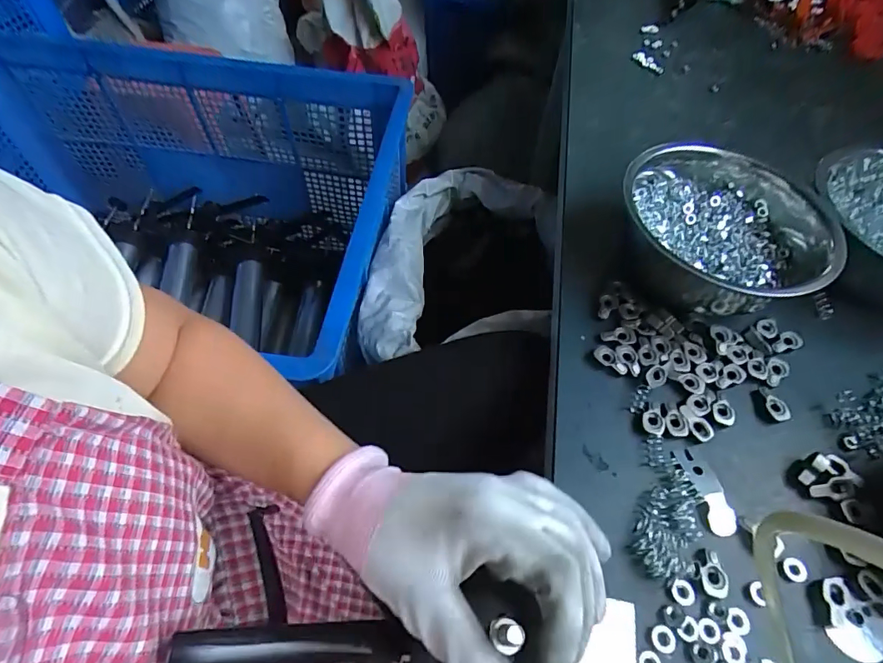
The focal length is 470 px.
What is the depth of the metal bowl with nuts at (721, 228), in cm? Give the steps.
Edge pixels: (627, 228), (843, 230)
True span ≈ 19.1 cm
Span in the image = sqrt((843 - 627)^2 + (230 - 228)^2) = 216 px
Distance from the camera = focal length * true span / span in the image = 470 * 19.1 / 216 = 41.6 cm
